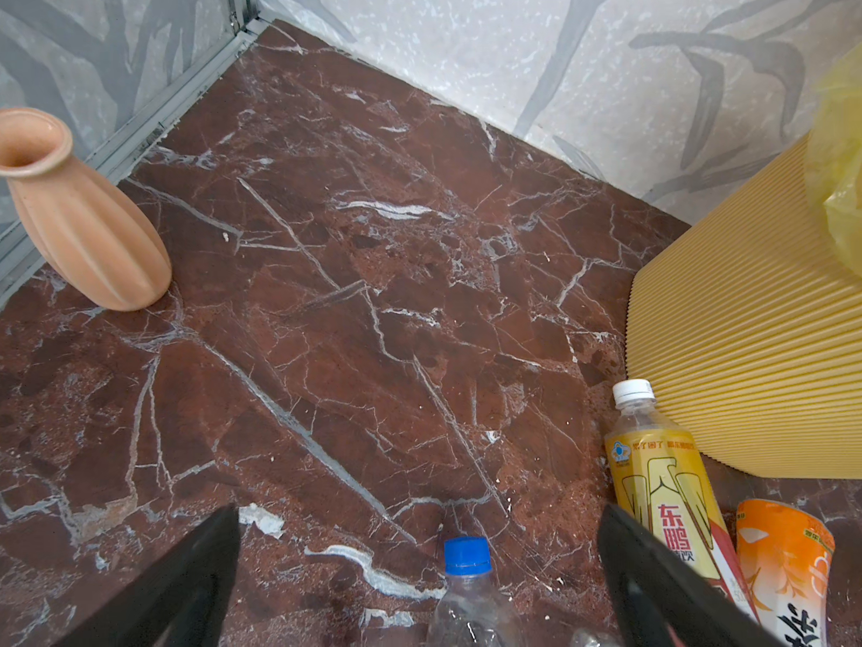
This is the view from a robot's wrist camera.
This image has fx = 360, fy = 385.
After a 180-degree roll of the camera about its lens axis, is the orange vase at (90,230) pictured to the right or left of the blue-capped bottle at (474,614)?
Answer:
Right
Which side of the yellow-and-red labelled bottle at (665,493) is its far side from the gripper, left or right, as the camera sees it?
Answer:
Right
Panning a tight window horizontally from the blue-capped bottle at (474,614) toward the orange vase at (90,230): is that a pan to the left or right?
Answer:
Left
